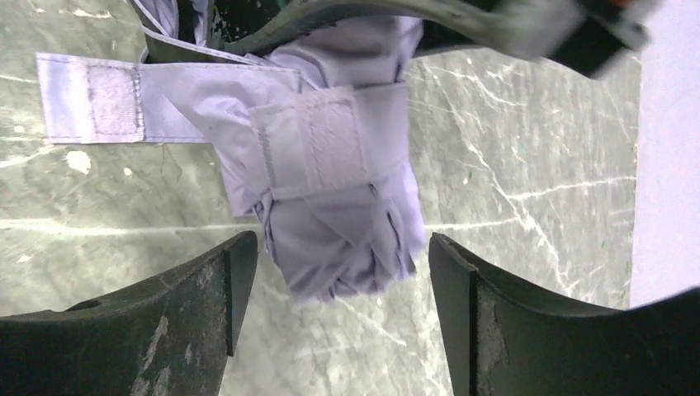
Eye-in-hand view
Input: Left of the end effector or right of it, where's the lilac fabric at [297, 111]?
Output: Left, as far as I can tell.
